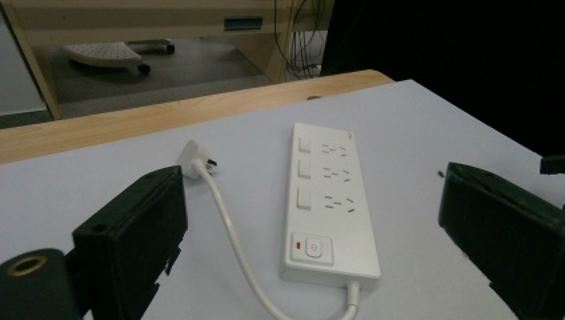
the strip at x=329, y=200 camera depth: 304mm
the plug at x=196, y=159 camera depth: 304mm
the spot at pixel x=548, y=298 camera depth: 60mm
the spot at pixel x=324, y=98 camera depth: 520mm
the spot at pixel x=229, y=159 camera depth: 361mm
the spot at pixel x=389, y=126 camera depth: 484mm
